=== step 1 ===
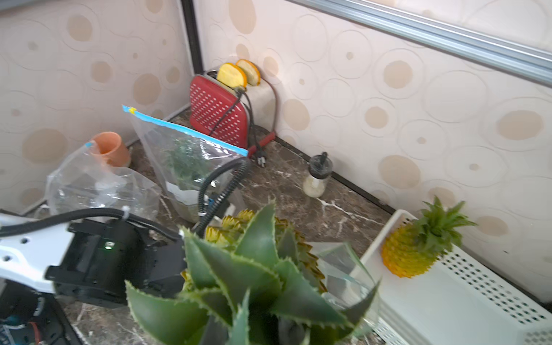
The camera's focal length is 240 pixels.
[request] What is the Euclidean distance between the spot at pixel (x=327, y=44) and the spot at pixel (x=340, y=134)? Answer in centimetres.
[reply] 23.5
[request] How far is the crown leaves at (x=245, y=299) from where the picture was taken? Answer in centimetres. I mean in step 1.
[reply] 6.8
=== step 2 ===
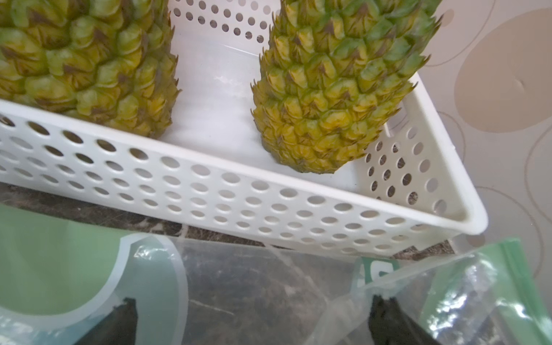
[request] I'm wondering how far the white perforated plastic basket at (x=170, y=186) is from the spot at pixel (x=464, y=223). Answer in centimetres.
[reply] 15.1
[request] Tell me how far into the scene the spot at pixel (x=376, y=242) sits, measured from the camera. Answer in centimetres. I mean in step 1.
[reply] 57.9
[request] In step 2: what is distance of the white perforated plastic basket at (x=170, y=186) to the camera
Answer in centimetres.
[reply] 12.6
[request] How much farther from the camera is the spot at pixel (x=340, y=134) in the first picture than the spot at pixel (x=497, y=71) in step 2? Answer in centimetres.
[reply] 46.4
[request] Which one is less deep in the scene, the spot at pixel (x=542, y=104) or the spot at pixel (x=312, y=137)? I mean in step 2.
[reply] spot at pixel (x=312, y=137)
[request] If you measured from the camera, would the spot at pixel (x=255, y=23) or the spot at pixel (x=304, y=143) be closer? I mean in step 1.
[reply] spot at pixel (x=255, y=23)
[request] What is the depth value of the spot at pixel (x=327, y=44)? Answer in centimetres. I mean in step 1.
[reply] 61.1
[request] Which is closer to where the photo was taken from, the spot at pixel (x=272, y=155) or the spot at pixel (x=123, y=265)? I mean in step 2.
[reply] spot at pixel (x=123, y=265)
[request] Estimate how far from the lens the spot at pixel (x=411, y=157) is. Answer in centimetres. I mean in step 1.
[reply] 65.3
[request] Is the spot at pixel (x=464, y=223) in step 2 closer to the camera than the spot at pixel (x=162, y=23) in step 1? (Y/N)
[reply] Y.
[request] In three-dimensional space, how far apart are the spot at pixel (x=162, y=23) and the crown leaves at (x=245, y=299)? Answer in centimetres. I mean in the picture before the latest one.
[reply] 90.7
